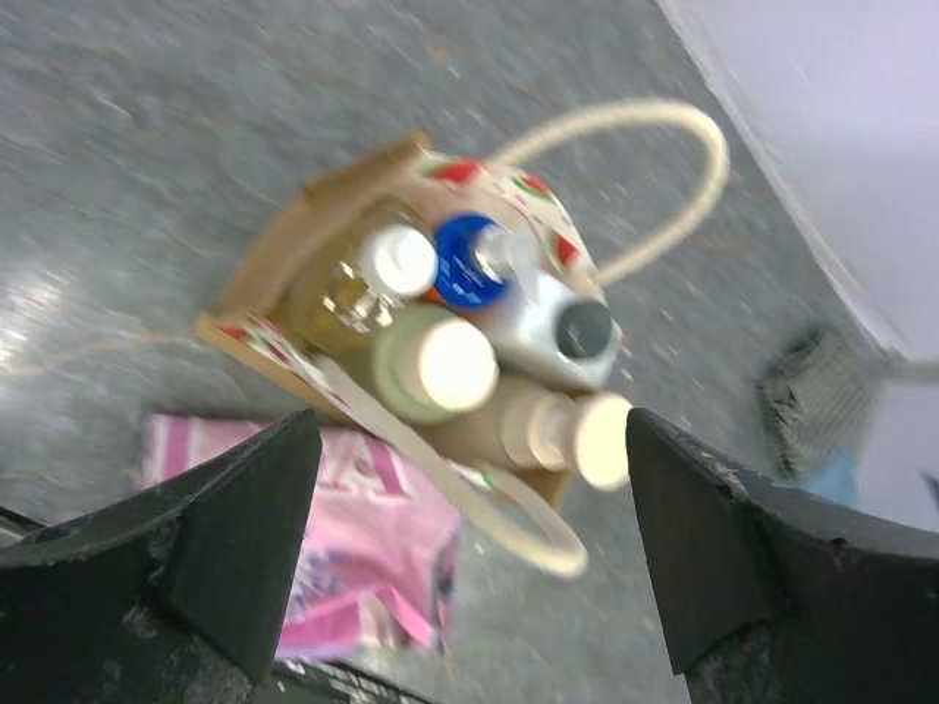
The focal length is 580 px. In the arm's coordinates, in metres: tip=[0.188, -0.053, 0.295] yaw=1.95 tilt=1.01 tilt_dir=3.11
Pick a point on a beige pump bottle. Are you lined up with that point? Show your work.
Beige pump bottle: at (530, 426)
Spot straight below the gripper: (244, 384)
Offset right in the image ≈ 0.118 m
Offset up in the image ≈ -0.020 m
Image right, in the arm's axes = (cos(yaw), sin(yaw)) = (cos(1.95), sin(1.95)) = (-0.370, 0.929)
Image up, in the arm's axes = (-sin(yaw), cos(yaw)) = (-0.929, -0.370)
Move = offset right * image right + offset up * image up = 0.118 * (-0.370, 0.929) + (-0.020) * (-0.929, -0.370) = (-0.025, 0.117) m
New position = tip + move = (0.188, -0.053) + (-0.025, 0.117) = (0.163, 0.064) m
Length of the move = sqrt((-0.025)^2 + 0.117^2) = 0.120 m
Lined up (within 0.02 m)? 0.120 >= 0.02, so no
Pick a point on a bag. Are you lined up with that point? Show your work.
Bag: at (376, 565)
Spot straight below the gripper: (244, 384)
Offset right in the image ≈ 0.071 m
Offset up in the image ≈ -0.121 m
Image right, in the arm's axes = (cos(yaw), sin(yaw)) = (cos(1.95), sin(1.95)) = (-0.370, 0.929)
Image up, in the arm's axes = (-sin(yaw), cos(yaw)) = (-0.929, -0.370)
Move = offset right * image right + offset up * image up = 0.071 * (-0.370, 0.929) + (-0.121) * (-0.929, -0.370) = (0.086, 0.111) m
New position = tip + move = (0.188, -0.053) + (0.086, 0.111) = (0.274, 0.058) m
Length of the move = sqrt(0.086^2 + 0.111^2) = 0.140 m
Lined up (within 0.02 m)? 0.140 >= 0.02, so no
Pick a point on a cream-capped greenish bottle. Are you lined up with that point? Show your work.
Cream-capped greenish bottle: at (429, 365)
Spot straight below the gripper: (244, 384)
Offset right in the image ≈ 0.057 m
Offset up in the image ≈ 0.014 m
Image right, in the arm's axes = (cos(yaw), sin(yaw)) = (cos(1.95), sin(1.95)) = (-0.370, 0.929)
Image up, in the arm's axes = (-sin(yaw), cos(yaw)) = (-0.929, -0.370)
Move = offset right * image right + offset up * image up = 0.057 * (-0.370, 0.929) + 0.014 * (-0.929, -0.370) = (-0.034, 0.048) m
New position = tip + move = (0.188, -0.053) + (-0.034, 0.048) = (0.154, -0.005) m
Length of the move = sqrt((-0.034)^2 + 0.048^2) = 0.059 m
Lined up (within 0.02 m)? 0.059 >= 0.02, so no
